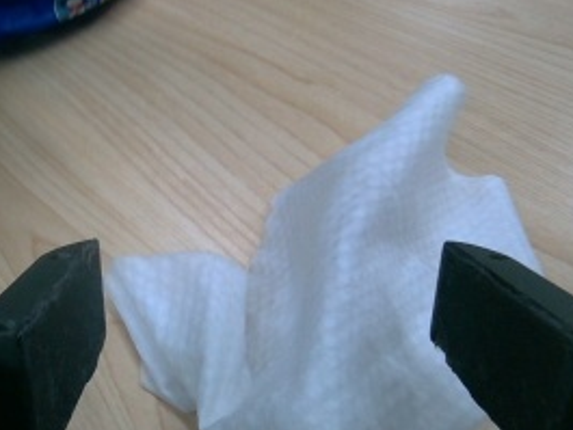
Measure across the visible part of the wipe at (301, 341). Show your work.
Real size ≈ 12.2 cm
Edge pixels: (183, 409), (518, 219)
Size in the image = √((518 - 183)² + (409 - 219)²) = 385 px
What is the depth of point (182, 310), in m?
0.147
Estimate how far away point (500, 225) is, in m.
0.152
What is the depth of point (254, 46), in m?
0.222
